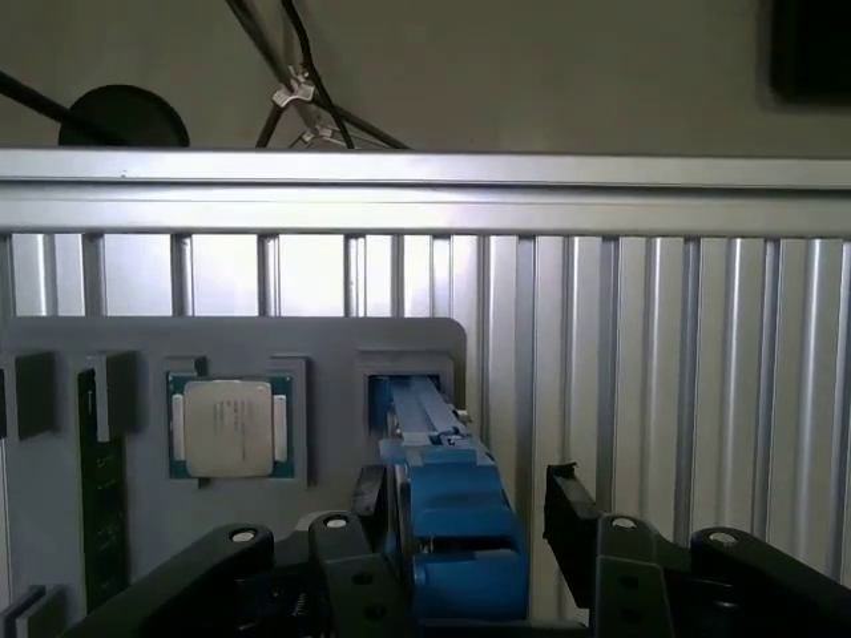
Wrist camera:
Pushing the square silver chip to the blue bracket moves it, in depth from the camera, closer
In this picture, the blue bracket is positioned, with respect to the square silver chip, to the right.
